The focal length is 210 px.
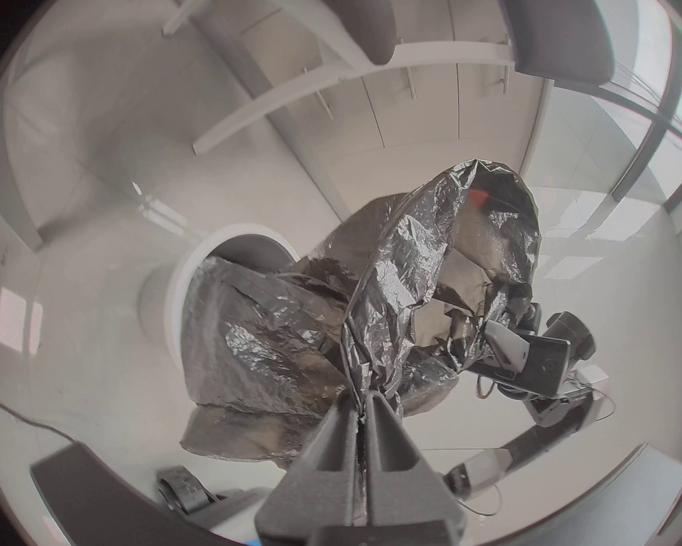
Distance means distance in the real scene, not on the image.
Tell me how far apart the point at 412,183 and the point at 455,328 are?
0.691 m

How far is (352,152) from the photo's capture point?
0.611 meters

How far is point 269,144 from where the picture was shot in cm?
59.1

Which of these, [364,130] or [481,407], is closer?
[364,130]

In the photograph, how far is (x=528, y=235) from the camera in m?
0.127

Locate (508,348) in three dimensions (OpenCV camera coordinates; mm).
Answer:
(123, 55, 118)

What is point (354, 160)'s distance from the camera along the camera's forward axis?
64.2 cm

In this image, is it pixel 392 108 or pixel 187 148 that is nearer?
pixel 187 148

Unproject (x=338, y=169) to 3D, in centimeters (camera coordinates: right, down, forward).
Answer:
(-1.3, -36.3, 68.8)

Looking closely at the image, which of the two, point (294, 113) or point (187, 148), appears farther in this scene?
point (294, 113)

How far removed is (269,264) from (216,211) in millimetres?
238

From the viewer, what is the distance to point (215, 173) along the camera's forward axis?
1.404 feet

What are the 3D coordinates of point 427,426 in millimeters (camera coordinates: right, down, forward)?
(409, 739, 792)

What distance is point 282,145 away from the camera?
0.648 metres

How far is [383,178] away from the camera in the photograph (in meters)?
0.691

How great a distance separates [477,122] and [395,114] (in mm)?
223

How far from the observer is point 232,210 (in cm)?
48.4

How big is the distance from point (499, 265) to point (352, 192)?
2.388 feet

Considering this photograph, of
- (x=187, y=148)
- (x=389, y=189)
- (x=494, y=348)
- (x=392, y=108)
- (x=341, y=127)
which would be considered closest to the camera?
(x=494, y=348)

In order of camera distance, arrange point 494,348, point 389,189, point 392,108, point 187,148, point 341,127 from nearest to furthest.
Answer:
point 494,348 < point 187,148 < point 392,108 < point 341,127 < point 389,189

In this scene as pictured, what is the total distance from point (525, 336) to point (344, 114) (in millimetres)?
624

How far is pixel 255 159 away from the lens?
1.775 ft

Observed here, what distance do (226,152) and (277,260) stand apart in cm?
36.1
